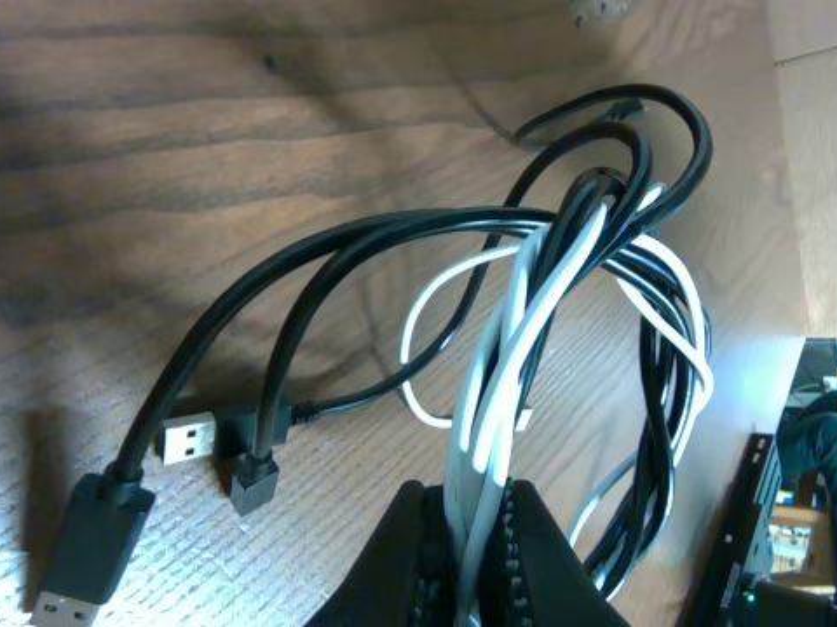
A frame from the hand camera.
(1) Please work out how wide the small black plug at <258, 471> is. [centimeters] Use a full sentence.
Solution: A gripper closing on the small black plug at <258, 471> needs an opening of about 1.3 centimetres.
